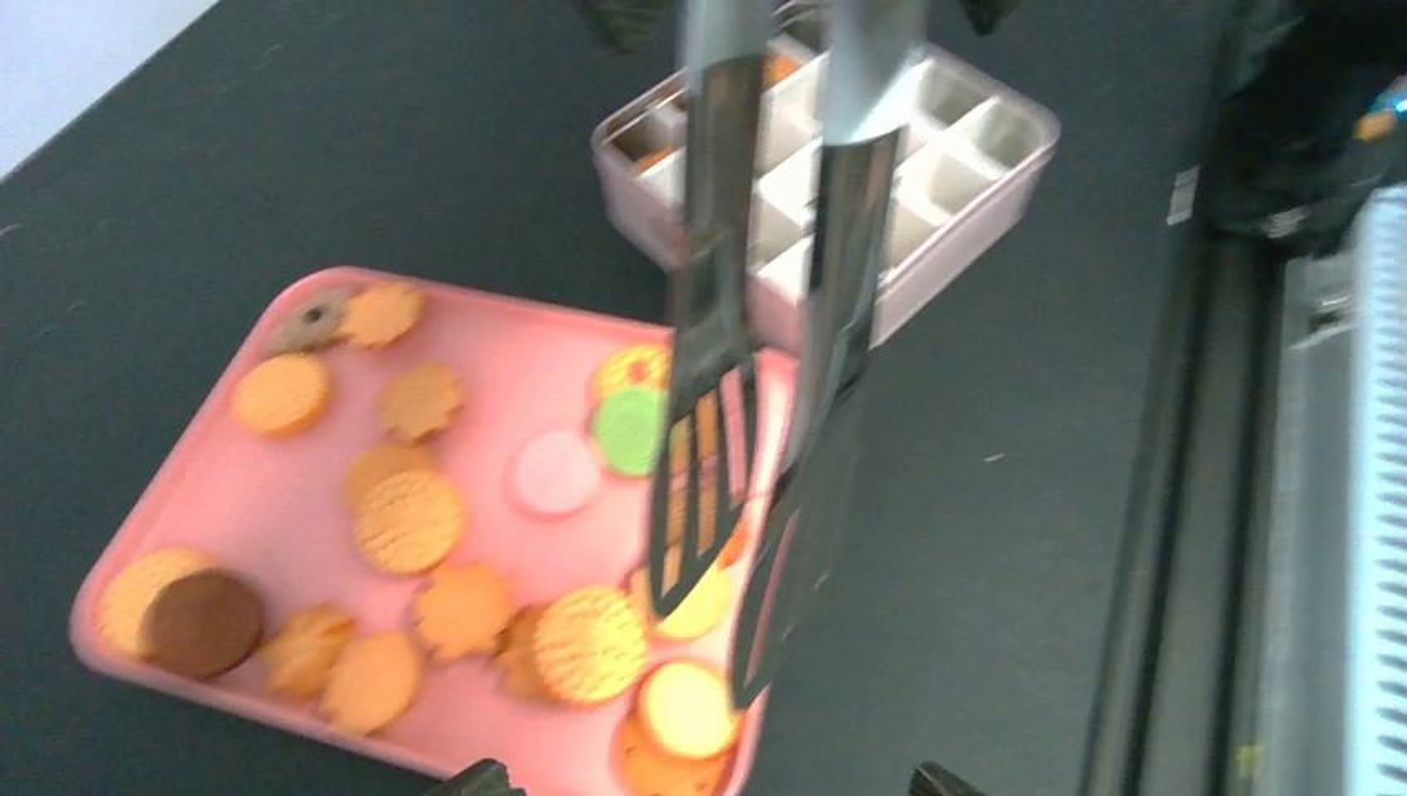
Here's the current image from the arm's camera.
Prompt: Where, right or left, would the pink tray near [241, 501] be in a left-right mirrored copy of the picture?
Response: right

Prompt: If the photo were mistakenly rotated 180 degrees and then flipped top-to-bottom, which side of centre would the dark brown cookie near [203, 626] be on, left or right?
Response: right

